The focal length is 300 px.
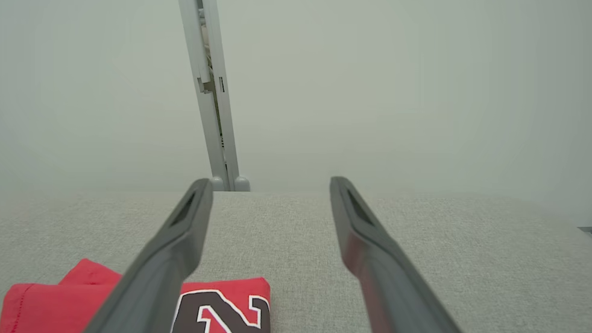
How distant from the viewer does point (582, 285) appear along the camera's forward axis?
0.303 meters

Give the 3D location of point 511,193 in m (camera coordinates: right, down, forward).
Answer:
(0.523, 0.065, 0.783)

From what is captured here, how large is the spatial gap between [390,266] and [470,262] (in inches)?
11.91

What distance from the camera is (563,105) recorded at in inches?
27.08

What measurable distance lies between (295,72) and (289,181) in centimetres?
28.2

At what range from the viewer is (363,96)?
694 mm

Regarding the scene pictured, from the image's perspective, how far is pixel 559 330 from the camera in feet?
0.841

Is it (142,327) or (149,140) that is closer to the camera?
(142,327)

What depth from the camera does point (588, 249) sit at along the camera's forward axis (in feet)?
1.163

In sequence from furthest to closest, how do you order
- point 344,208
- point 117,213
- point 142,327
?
1. point 117,213
2. point 344,208
3. point 142,327

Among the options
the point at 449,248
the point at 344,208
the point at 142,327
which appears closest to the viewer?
the point at 142,327

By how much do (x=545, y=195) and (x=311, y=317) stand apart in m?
0.793

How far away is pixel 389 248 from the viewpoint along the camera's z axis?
81 millimetres

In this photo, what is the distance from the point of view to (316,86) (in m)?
0.687

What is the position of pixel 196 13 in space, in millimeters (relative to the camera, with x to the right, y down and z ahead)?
(-219, -338, 630)

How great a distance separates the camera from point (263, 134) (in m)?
0.745

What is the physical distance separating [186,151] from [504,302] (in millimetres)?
704

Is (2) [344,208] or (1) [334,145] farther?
(1) [334,145]

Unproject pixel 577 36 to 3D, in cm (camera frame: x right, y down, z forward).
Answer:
(55.6, -25.7, 62.6)

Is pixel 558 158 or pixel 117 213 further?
pixel 558 158

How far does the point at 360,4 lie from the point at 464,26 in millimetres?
210

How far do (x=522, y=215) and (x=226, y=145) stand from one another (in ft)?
1.961

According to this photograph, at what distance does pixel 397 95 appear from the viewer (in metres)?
0.691
